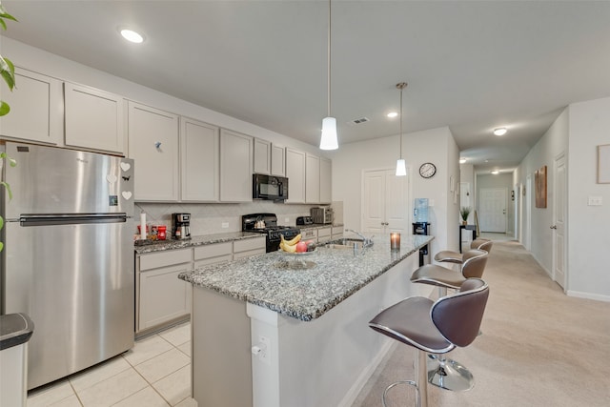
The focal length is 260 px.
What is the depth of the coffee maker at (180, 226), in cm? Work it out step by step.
Opposite edges: (181, 212), (181, 239)
Physical span ≈ 31.5 cm
Apparent span = 239 − 212 = 27 px
Distance = focal length × physical span / apparent span = 260 × 31.5 / 27 = 303.3 cm
